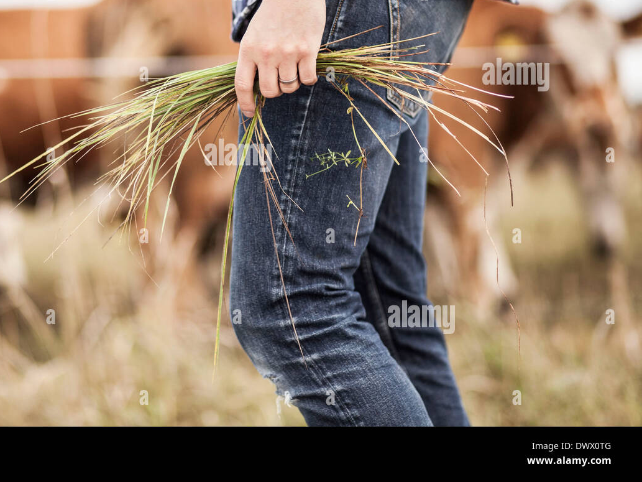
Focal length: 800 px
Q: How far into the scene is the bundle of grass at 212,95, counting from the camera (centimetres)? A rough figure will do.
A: roughly 98 cm
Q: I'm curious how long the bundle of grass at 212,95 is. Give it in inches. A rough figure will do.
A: roughly 23 in
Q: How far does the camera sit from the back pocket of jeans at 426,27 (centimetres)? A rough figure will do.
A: roughly 92 cm
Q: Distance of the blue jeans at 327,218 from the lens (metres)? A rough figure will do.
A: roughly 0.89 m
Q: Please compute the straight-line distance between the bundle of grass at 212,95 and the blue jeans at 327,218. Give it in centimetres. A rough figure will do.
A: roughly 22 cm
